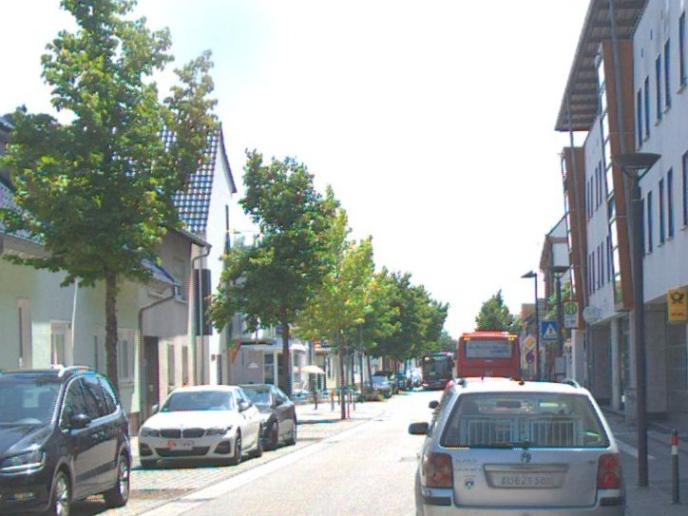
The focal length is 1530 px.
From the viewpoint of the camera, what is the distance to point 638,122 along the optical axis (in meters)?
40.9

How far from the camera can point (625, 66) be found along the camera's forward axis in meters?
41.5

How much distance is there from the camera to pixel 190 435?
1121 inches

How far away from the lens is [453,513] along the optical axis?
11500mm

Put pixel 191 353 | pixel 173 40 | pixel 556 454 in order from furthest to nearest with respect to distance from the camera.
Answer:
1. pixel 191 353
2. pixel 173 40
3. pixel 556 454

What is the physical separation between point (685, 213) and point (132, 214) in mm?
14108

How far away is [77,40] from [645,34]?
63.9 ft

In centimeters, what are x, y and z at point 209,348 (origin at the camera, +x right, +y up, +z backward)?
(-488, -315, -5679)

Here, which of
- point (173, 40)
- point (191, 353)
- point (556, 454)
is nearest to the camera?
point (556, 454)

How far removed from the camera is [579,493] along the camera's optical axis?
11.5 meters

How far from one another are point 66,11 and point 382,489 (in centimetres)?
770

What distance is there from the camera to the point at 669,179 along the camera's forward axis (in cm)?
3462

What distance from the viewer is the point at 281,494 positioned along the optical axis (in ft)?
67.1

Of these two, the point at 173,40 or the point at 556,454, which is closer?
the point at 556,454

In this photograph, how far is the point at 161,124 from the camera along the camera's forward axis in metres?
22.0

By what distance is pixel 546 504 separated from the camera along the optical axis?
11513 mm

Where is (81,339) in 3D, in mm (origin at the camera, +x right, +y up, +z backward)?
(-6127, -1849, -36889)

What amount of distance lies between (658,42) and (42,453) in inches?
894

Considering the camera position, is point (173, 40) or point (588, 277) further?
point (588, 277)

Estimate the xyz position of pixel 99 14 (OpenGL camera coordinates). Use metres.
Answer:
(-3.44, 3.28, -22.57)

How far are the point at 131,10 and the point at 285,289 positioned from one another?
59.0 ft

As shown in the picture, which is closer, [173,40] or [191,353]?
[173,40]

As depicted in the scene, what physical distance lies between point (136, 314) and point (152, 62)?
69.5ft
